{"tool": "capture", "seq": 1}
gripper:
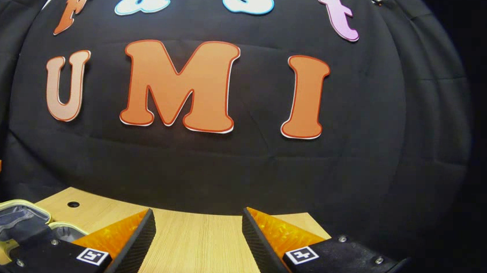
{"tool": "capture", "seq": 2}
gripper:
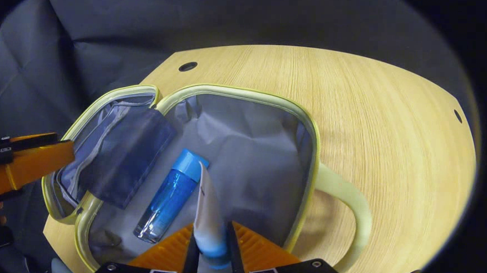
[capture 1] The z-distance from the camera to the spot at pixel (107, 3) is 0.412 metres.
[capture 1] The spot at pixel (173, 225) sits 0.558 metres from the camera.
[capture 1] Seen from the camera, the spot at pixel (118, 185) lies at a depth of 0.576 metres.
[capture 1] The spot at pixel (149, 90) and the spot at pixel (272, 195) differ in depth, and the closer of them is the spot at pixel (149, 90).
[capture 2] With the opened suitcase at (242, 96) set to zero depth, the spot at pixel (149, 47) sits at 0.265 metres.
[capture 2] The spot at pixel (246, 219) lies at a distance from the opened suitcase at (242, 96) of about 0.180 metres.
